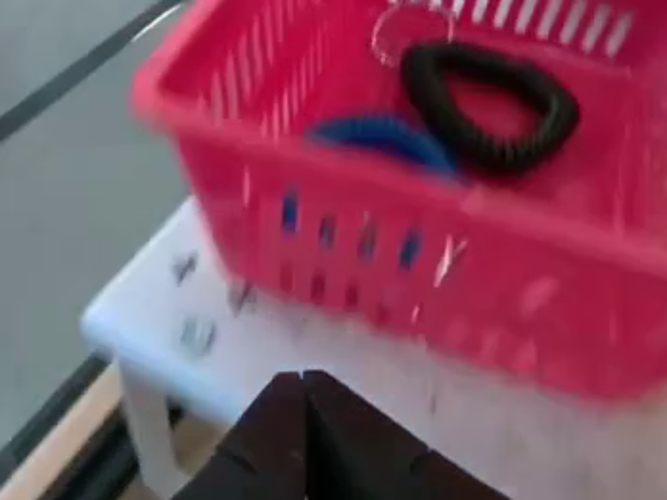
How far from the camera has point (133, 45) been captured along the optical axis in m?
1.799

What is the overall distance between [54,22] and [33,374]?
3.999 ft

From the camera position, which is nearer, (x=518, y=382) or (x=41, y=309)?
(x=518, y=382)

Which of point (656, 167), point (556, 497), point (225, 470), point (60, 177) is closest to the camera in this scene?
point (225, 470)

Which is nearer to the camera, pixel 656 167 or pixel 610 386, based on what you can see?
pixel 610 386

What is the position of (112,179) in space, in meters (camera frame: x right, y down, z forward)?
(-0.537, -0.172, 1.457)

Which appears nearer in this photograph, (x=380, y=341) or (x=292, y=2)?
(x=380, y=341)

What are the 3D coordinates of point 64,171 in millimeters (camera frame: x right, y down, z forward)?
(-658, -193, 1453)

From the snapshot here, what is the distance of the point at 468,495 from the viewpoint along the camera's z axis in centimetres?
6.5

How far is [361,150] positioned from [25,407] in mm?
1114

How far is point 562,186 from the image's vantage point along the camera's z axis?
0.593 ft

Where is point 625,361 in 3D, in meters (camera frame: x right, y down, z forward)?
(0.051, 0.020, 0.116)

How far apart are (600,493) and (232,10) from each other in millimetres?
119

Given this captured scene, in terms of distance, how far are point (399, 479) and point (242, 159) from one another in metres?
0.059

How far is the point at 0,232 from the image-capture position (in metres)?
1.316

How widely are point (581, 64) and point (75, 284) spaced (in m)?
1.218

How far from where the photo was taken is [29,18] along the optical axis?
6.028ft

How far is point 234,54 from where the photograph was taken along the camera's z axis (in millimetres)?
134

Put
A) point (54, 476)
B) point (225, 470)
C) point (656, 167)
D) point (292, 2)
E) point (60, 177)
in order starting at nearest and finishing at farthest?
1. point (225, 470)
2. point (292, 2)
3. point (656, 167)
4. point (54, 476)
5. point (60, 177)

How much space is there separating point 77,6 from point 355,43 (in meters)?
2.007

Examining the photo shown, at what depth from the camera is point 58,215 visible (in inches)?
53.70

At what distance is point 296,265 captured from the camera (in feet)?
0.414

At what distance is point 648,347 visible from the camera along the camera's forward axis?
110mm
